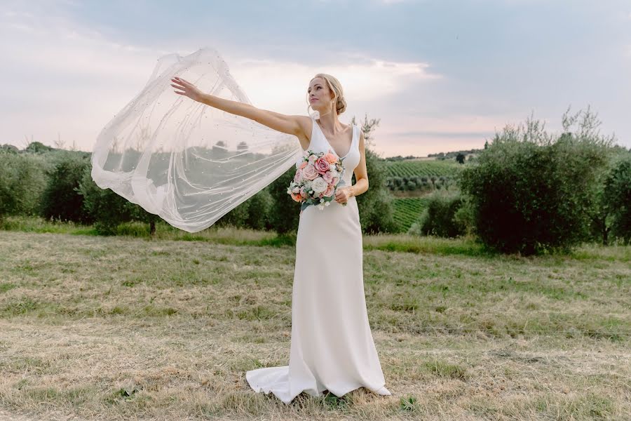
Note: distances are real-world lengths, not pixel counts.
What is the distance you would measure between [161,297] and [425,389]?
652 centimetres

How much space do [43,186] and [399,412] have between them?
22.6 m

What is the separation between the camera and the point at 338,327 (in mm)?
4715

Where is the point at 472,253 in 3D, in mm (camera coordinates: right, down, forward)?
(5263, 1448, 16375)

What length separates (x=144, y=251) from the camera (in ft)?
45.6

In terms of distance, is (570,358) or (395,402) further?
(570,358)

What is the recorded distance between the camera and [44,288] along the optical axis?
10.4 m

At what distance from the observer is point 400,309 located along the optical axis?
959 centimetres

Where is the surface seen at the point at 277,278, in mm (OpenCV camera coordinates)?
(-913, 1633, 11648)

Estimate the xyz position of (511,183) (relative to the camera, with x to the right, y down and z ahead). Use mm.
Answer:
(6287, -866, 15641)

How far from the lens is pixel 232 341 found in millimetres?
7523

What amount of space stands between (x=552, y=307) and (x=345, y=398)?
22.8 ft

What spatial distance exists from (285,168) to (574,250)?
1383 cm

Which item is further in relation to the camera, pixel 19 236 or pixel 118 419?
pixel 19 236

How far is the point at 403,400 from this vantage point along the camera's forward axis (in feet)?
15.5

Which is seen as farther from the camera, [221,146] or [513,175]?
[513,175]

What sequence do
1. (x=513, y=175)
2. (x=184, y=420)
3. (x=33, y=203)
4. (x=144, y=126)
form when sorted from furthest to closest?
(x=33, y=203) → (x=513, y=175) → (x=144, y=126) → (x=184, y=420)

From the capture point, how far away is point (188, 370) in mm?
5508

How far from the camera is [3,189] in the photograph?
20312mm

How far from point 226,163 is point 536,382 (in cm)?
436

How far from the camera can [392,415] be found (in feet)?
14.7

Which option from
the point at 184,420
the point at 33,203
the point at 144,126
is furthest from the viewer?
the point at 33,203

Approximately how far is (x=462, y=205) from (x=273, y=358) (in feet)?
71.9
